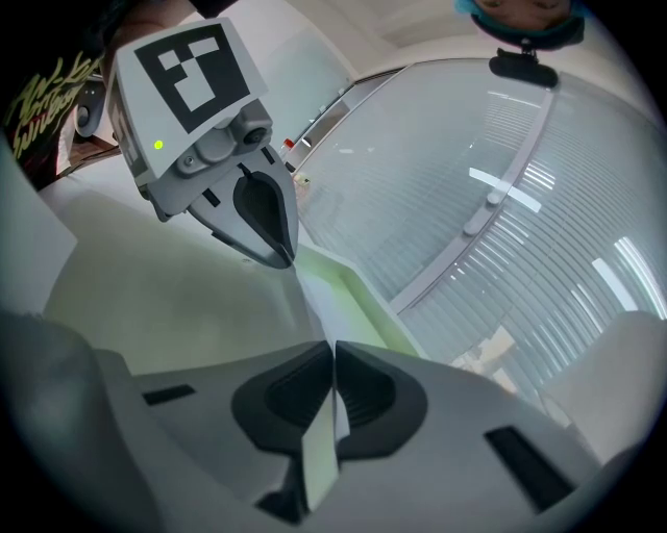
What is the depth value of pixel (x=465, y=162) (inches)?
12.6 inches

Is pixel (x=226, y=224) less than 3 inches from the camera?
no

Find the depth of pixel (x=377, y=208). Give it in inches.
19.3 inches

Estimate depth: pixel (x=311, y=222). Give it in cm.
71.2 centimetres

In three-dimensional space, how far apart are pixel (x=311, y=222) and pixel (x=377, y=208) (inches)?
13.1 inches

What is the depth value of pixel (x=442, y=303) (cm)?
29.9 centimetres

